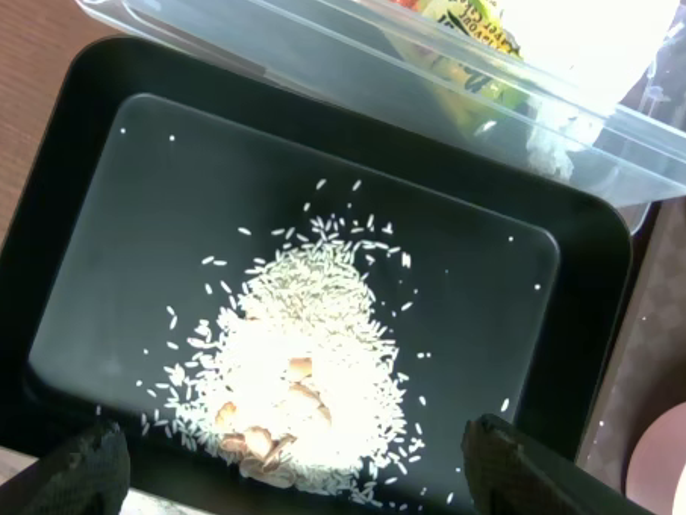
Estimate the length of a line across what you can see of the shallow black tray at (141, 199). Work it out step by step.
Real size ≈ 27.1 cm
Edges: (12, 222), (585, 419)
Apparent size = √((585 - 12)² + (419 - 222)²) = 606 px
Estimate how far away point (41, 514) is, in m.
0.068
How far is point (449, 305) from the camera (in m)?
0.257
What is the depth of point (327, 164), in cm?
25.7
